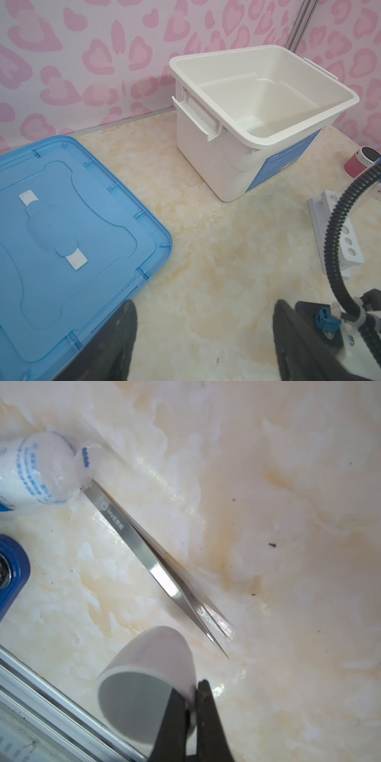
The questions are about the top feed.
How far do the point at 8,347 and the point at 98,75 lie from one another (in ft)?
1.45

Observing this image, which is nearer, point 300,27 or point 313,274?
point 313,274

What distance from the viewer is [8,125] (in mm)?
427

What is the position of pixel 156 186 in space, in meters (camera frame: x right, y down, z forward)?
(-0.066, -0.007, 0.427)

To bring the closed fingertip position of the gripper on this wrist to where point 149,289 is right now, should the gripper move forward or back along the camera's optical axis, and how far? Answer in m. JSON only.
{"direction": "forward", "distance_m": 0.223}

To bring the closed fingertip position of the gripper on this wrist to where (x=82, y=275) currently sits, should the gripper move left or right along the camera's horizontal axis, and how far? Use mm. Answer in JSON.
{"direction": "left", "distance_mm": 157}

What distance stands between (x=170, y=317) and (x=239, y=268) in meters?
0.13

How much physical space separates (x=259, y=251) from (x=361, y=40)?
2.161 feet

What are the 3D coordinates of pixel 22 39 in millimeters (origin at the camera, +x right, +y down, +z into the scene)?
(-268, -228, 358)

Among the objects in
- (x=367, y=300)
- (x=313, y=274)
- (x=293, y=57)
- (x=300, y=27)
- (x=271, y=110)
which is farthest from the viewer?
(x=300, y=27)

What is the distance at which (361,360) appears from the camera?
0.15m

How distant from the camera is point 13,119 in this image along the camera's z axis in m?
0.43

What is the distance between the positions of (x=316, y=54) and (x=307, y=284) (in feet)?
2.30

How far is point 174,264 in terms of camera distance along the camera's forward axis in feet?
1.13

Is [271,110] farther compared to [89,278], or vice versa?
[271,110]

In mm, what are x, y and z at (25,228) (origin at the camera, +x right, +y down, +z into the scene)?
(-250, 54, 340)

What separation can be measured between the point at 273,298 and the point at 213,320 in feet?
0.34

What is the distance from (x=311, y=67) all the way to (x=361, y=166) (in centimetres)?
25.7

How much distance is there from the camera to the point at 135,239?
0.35 meters

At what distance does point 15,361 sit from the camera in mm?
251

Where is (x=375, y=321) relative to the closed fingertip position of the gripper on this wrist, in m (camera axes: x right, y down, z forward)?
(0.128, 0.037, 0.051)

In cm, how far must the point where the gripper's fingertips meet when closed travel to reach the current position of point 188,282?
24.9

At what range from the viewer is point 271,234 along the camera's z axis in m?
0.40

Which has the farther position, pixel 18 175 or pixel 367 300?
pixel 18 175

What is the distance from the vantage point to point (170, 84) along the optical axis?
0.57m

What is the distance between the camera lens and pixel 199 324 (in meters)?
0.30

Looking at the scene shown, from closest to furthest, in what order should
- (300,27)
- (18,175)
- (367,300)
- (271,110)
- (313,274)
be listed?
(367,300) < (313,274) < (18,175) < (271,110) < (300,27)
